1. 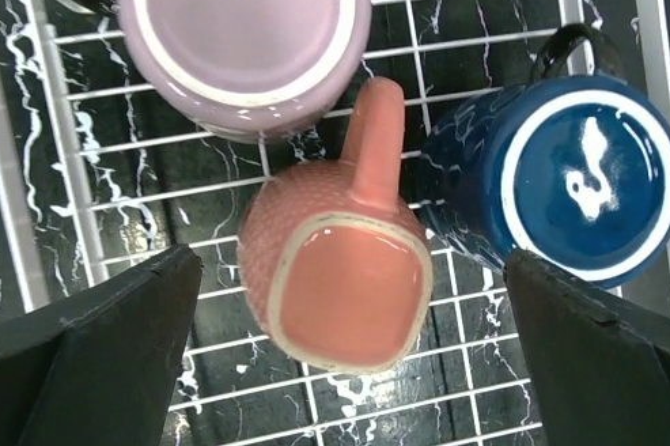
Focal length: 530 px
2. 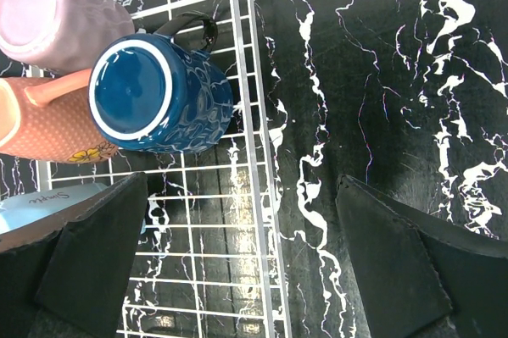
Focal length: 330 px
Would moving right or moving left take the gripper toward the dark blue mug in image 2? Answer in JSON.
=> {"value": "left"}
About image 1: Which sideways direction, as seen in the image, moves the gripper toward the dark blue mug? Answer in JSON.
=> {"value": "right"}
